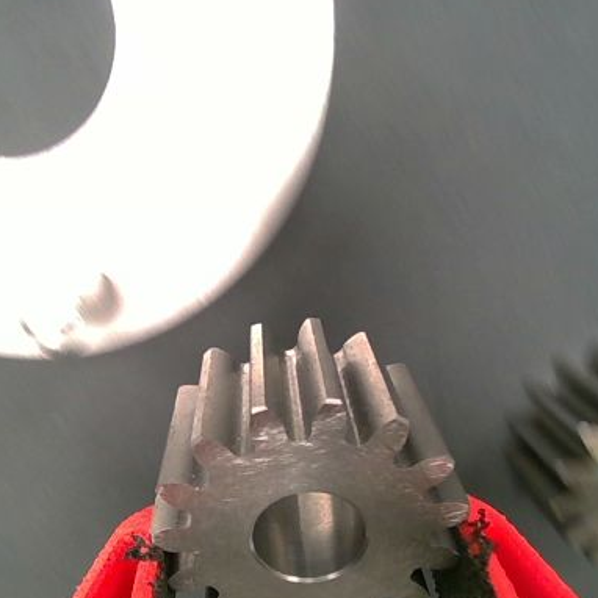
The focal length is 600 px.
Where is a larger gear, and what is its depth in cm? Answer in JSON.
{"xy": [348, 531], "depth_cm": 8.4}
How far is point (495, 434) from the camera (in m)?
0.167
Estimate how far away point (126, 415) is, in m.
0.160
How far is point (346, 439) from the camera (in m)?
0.073
